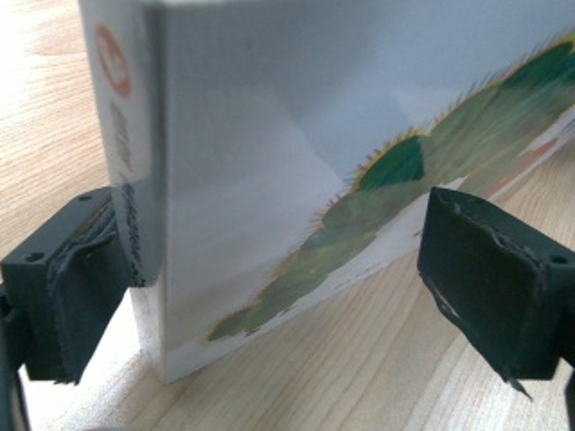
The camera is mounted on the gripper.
Q: Can you estimate how far the spot at (518,412) is from the spot at (367,187)?
a: 241 millimeters
b: 131 millimeters
A: b
Q: Order the spot at (378,394) and the spot at (88,399) by distance to the camera: which is closest?
a: the spot at (378,394)
b: the spot at (88,399)
A: b
Q: Is the spot at (344,293) more distant from the camera than 400 millimeters?
a: Yes
b: No
A: b
